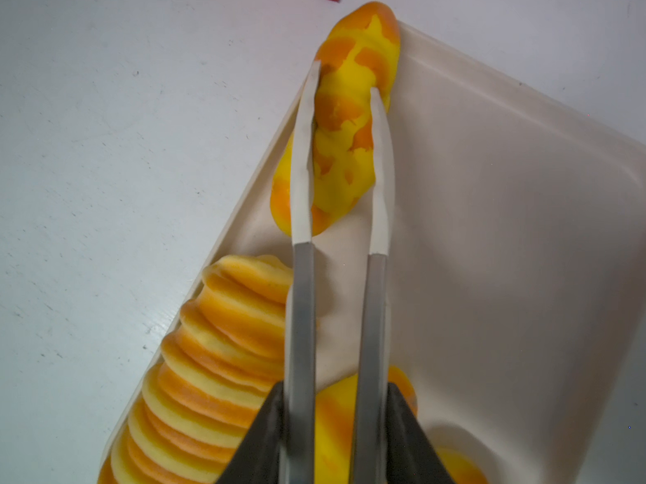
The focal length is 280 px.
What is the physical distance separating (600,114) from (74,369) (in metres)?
0.353

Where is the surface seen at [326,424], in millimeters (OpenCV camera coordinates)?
(2, 81, 133)

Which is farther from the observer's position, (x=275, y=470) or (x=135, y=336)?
(x=135, y=336)

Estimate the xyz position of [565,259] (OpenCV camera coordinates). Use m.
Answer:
(0.143, 0.010, 0.159)

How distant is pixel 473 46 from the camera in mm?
175

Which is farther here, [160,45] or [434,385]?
[160,45]

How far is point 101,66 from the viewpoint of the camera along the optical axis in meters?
0.186

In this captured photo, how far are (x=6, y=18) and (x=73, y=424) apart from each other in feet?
0.828

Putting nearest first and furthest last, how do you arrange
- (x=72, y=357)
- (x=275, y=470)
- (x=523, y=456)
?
1. (x=275, y=470)
2. (x=523, y=456)
3. (x=72, y=357)

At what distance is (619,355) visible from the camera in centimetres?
15.4

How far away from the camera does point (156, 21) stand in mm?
187

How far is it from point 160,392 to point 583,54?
0.300 m

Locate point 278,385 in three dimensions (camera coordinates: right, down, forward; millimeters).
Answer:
(-15, 45, 94)

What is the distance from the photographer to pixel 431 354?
158 mm

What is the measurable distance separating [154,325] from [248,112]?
136 millimetres

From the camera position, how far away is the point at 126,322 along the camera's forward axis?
0.561 feet

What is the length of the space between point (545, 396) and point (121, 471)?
0.703ft

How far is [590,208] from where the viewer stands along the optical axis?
16.1cm

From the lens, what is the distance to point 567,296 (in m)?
0.158

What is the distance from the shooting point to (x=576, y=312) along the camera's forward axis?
0.514ft

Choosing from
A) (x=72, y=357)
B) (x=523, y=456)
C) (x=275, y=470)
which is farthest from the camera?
(x=72, y=357)

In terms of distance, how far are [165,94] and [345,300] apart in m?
0.169
